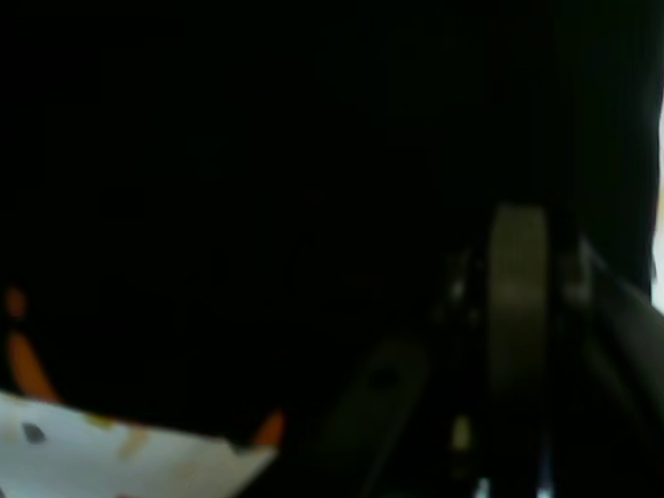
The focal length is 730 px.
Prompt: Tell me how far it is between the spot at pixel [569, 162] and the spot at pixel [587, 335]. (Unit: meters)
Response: approximately 0.081 m

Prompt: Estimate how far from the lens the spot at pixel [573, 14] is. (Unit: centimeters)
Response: approximately 15.7 cm

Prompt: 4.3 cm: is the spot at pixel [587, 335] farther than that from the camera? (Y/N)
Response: Y

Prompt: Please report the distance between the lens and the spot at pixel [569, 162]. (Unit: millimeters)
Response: approximately 159 mm

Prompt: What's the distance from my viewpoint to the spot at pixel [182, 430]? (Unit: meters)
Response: approximately 0.210 m

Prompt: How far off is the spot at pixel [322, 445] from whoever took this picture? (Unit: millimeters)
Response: approximately 77 mm

